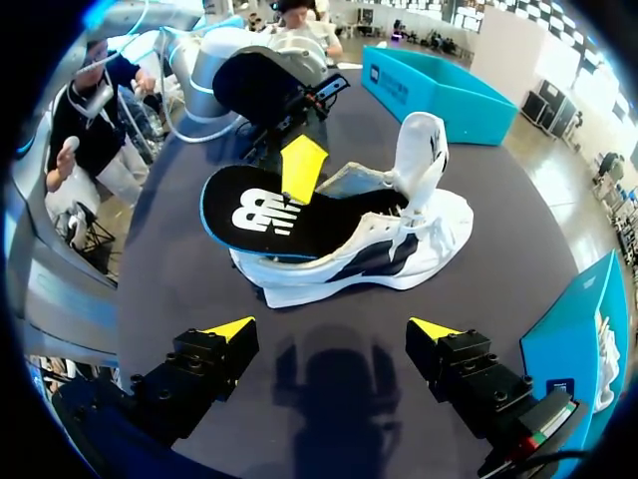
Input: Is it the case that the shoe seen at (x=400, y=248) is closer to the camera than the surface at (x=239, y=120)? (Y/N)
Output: Y
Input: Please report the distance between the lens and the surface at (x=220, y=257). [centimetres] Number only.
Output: 25.9
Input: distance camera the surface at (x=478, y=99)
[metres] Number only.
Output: 0.269
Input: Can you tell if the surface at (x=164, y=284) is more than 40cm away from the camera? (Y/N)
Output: N
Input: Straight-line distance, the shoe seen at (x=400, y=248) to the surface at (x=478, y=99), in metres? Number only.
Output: 0.384
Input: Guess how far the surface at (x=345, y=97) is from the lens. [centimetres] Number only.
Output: 47.0
